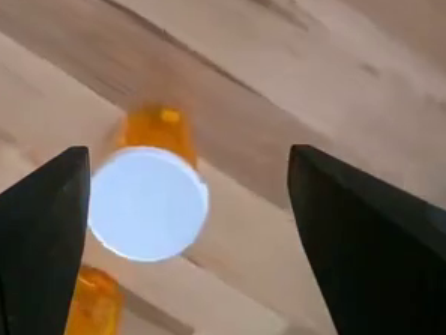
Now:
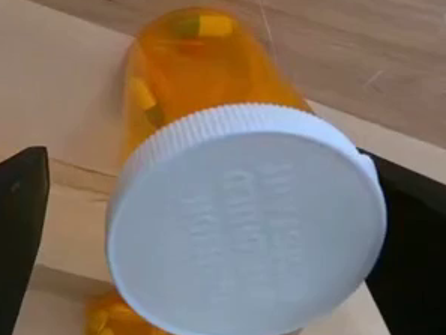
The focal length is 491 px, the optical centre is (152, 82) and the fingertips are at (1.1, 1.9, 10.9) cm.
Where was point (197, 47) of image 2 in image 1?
[158, 125]
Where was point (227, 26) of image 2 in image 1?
[176, 117]
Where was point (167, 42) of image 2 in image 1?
[143, 120]
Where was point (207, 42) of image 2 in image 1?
[164, 124]
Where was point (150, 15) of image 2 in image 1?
[137, 103]
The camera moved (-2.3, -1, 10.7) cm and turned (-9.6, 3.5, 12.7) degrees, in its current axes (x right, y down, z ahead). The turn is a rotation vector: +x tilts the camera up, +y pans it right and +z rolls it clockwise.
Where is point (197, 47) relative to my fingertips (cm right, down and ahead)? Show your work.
Match in image 1: (158, 125)
Lens distortion: small
Without the rotation = (158, 125) rotated by (9.6, -3.5, -12.7) degrees = (128, 44)
Disparity in x = 128 - 197 = -69 px
Pixels from centre = 128 - 152 = -24 px
Depth = (focal length * move right - pixels from centre * move ahead) / disparity = (491 * (-2.3) - (-24) * 10.7) / (-69) = (-1129.3 - (-256.8)) / (-69) = -872.5 / (-69) = 12.6 cm
Right of the camera = (x - centre x) * depth / focal length = (197 - 152) * 12.6 / 491 = 1.2 cm
Down from the camera = (y - centre y) * depth / focal length = (47 - 82) * 12.6 / 491 = -0.9 cm
Offset = (right, down, depth) - fingertips = (1.2, -0.9, 12.6) - (1.1, 1.9, 10.9) = (0.1, -2.8, 1.7) cm
Would closing now pinch that exact spot? no
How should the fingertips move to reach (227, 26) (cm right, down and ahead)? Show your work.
Match in image 1: (176, 117)
Lens distortion: small
Without the rotation = (176, 117) rotated by (9.6, -3.5, -12.7) degrees = (144, 32)
Disparity in x = 144 - 227 = -83 px
Pixels from centre = 144 - 152 = -8 px
Depth = (focal length * move right - pixels from centre * move ahead) / disparity = (491 * (-2.3) - (-8) * 10.7) / (-83) = (-1129.3 - (-85.6)) / (-83) = -1043.7 / (-83) = 12.6 cm
Right of the camera = (x - centre x) * depth / focal length = (227 - 152) * 12.6 / 491 = 1.9 cm
Down from the camera = (y - centre y) * depth / focal length = (26 - 82) * 12.6 / 491 = -1.4 cm
Offset = (right, down, depth) - fingertips = (1.9, -1.4, 12.6) - (1.1, 1.9, 10.9) = (0.8, -3.3, 1.7) cm
Would closing now pinch that exact spot? no
